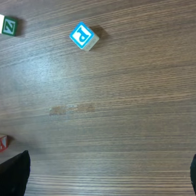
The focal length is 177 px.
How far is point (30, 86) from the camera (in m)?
0.331
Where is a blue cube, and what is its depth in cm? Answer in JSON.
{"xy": [83, 36], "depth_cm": 26.5}
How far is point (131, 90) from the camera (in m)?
0.290
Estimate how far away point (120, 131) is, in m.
0.304
